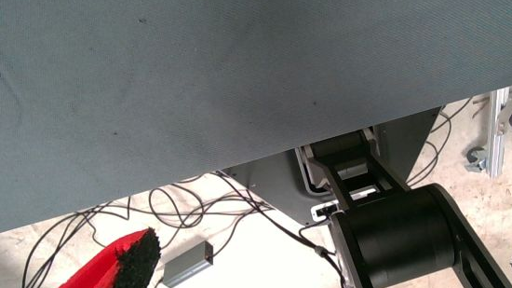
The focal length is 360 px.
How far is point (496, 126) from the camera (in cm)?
121.3
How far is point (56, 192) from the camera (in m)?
0.20
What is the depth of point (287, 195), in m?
0.96
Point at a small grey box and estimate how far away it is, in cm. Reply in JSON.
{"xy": [193, 261], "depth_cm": 137.9}
